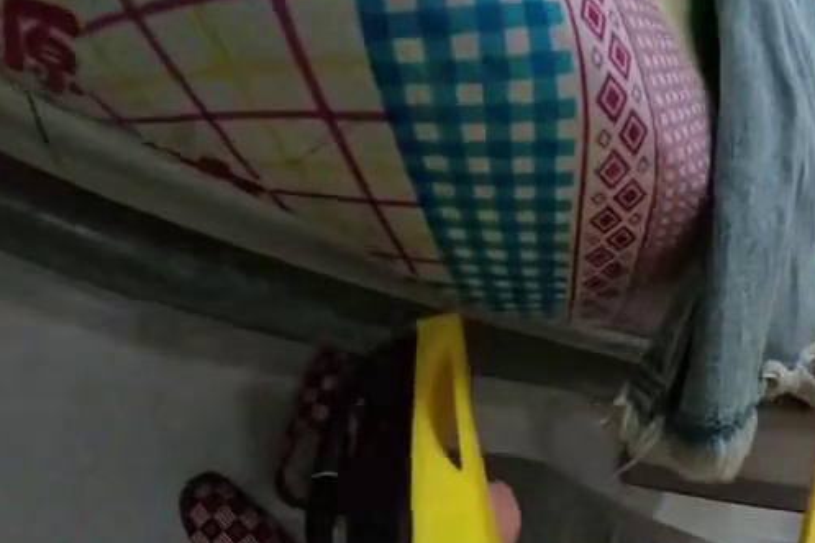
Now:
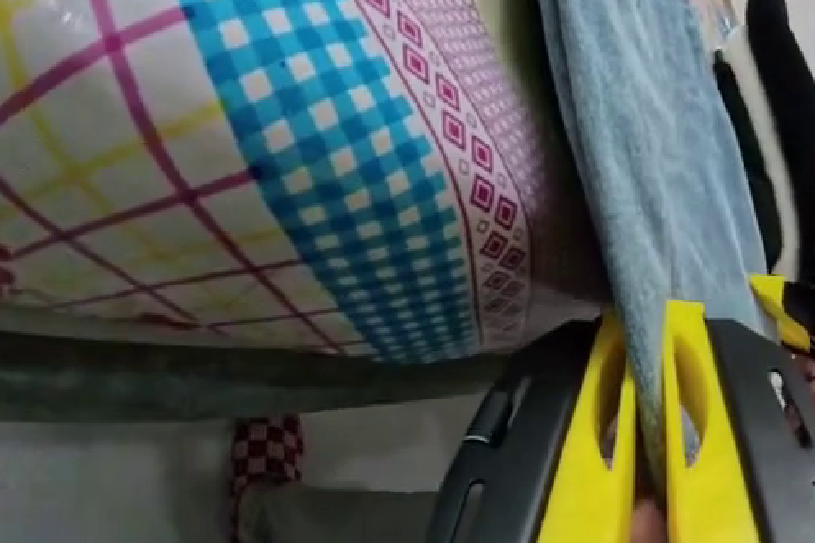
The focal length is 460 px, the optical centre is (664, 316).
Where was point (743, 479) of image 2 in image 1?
moved
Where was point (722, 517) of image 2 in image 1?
moved
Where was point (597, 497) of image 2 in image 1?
moved
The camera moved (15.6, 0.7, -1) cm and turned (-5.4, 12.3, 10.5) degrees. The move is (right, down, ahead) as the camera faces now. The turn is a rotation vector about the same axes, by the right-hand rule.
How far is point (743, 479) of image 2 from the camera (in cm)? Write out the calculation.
In image 1: it moved, so can't triangulate
Estimated depth ≈ 7.8 cm
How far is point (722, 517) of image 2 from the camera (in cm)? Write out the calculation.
In image 1: it moved, so can't triangulate
Estimated depth ≈ 7.1 cm
